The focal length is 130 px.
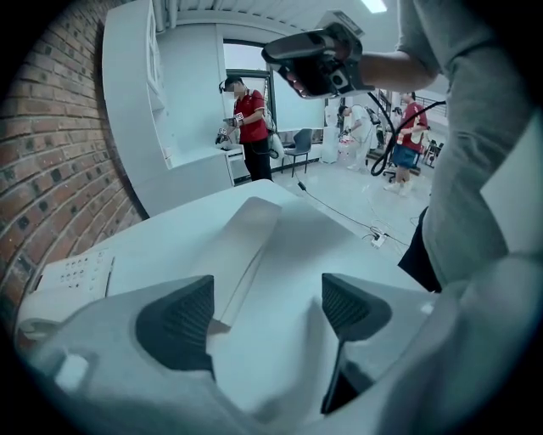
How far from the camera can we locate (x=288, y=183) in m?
2.02

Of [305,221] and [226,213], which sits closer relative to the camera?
[305,221]

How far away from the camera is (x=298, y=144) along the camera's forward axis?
2179 mm

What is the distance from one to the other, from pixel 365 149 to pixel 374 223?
6.837 feet

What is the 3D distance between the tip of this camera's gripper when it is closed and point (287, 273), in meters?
0.03

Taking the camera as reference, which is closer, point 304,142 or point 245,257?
point 245,257

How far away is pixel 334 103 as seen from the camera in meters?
2.42

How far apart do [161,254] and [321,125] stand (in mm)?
3867

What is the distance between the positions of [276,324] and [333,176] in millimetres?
2475

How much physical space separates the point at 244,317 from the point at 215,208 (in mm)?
209

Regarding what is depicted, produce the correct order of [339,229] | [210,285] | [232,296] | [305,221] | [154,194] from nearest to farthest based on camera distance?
1. [210,285]
2. [232,296]
3. [339,229]
4. [305,221]
5. [154,194]

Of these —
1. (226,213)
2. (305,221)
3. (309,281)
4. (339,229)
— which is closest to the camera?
(309,281)

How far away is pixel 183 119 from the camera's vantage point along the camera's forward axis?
1239mm

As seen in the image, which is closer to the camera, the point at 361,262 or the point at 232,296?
the point at 232,296

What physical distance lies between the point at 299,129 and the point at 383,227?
8.544ft

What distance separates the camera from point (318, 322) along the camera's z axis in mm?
91

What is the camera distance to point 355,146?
7.617 ft

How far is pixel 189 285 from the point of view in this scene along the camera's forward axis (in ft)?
0.20

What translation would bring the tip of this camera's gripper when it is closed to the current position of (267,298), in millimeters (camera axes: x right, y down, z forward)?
(-11, 29, 4)

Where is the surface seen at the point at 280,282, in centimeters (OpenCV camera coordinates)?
(1.0, 7.1, 12.7)

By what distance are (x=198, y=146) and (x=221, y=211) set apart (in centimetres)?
184.7

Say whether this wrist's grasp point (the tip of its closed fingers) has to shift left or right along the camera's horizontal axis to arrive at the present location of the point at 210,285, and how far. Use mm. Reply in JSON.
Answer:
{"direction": "left", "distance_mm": 48}

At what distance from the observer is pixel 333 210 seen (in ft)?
4.56

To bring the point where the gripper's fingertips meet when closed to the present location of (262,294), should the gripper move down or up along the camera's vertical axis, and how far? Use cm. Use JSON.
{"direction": "down", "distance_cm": 2.7}

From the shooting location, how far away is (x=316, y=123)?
2711 millimetres

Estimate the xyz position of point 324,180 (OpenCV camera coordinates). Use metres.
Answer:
(0.896, -0.588, 2.014)

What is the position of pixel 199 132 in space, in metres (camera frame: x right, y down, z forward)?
(-0.981, -1.140, 1.451)
